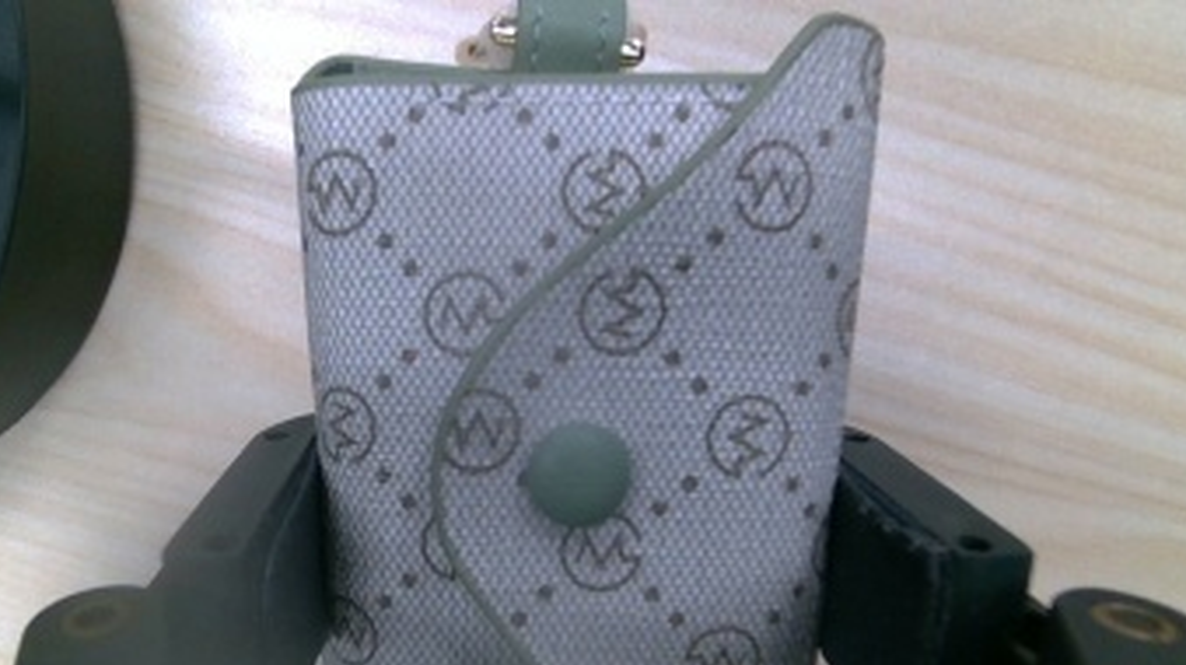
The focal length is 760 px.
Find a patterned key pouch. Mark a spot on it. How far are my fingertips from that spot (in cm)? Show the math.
Where the fingertips would meet: at (548, 463), depth ≈ 11.2 cm
Patterned key pouch: at (586, 229), depth ≈ 7.2 cm
Ahead = object depth - fingertip depth = 7.2 - 11.2 = -4.0 cm
Right of the fingertips ≈ 0.0 cm
Down from the fingertips ≈ -2.4 cm
Distance = sqrt(ahead^2 + right^2 + down^2) = sqrt((-4.0)^2 + 0.0^2 + (-2.4)^2) = 4.7 cm
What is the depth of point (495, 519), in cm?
7.8
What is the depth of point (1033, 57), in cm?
12.8
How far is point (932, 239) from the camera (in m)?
0.135
